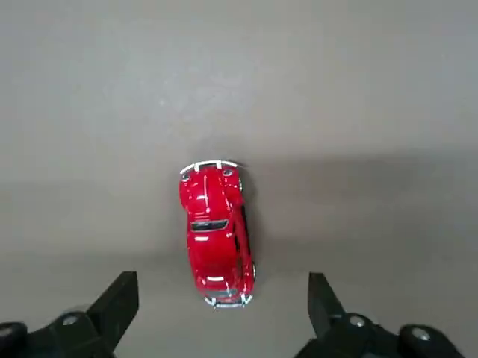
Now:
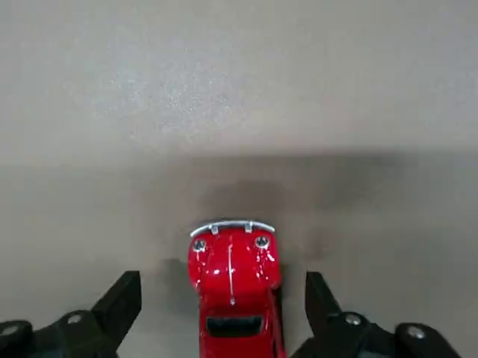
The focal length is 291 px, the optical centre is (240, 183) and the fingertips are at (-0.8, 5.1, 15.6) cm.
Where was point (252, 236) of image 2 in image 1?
[221, 170]
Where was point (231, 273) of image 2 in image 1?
[206, 195]
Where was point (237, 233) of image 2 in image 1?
[212, 169]
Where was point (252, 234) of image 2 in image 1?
[221, 169]
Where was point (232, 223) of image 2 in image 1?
[209, 162]
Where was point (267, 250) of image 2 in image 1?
[231, 178]
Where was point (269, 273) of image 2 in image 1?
[233, 192]
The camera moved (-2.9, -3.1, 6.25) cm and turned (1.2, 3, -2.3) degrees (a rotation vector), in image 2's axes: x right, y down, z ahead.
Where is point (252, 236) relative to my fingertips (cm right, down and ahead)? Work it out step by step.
Match in image 1: (221, 170)
Lens distortion: small
Without the rotation = (221, 170) rotated by (-1.2, -3, 2.3) degrees = (206, 175)
Shift in y = 175 - 236 = -61 px
Pixels from centre = 175 - 183 = -8 px
Depth = (focal length · move down - pixels from centre · move ahead) / shift = (291 · (-3.1) - (-8) · 6.25) / (-61) = (-902.1 - (-50)) / (-61) = -852.1 / (-61) = 14.0 cm
Right of the camera = (x - centre x) · depth / focal length = (252 - 240) · 14.0 / 291 = 0.6 cm
Down from the camera = (y - centre y) · depth / focal length = (236 - 183) · 14.0 / 291 = 2.5 cm
From the fingertips = (right, down, depth) - fingertips = (0.6, 2.5, 14.0) - (-0.8, 5.1, 15.6) = (1.4, -2.6, -1.6) cm
If I closed now, would that point be between the fingertips? no
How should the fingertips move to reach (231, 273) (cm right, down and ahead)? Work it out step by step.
Match in image 1: (206, 195)
Lens distortion: small
Without the rotation = (206, 195) rotated by (-1.2, -3, 2.3) degrees = (190, 200)
Shift in y = 200 - 273 = -73 px
Pixels from centre = 200 - 183 = 17 px
Depth = (focal length · move down - pixels from centre · move ahead) / shift = (291 · (-3.1) - 17 · 6.25) / (-73) = (-902.1 - 106.25) / (-73) = -1008.35 / (-73) = 13.8 cm
Right of the camera = (x - centre x) · depth / focal length = (231 - 240) · 13.8 / 291 = -0.4 cm
Down from the camera = (y - centre y) · depth / focal length = (273 - 183) · 13.8 / 291 = 4.3 cm
From the fingertips = (right, down, depth) - fingertips = (-0.4, 4.3, 13.8) - (-0.8, 5.1, 15.6) = (0.4, -0.8, -1.8) cm
If I closed now, would that point be between the fingertips? yes
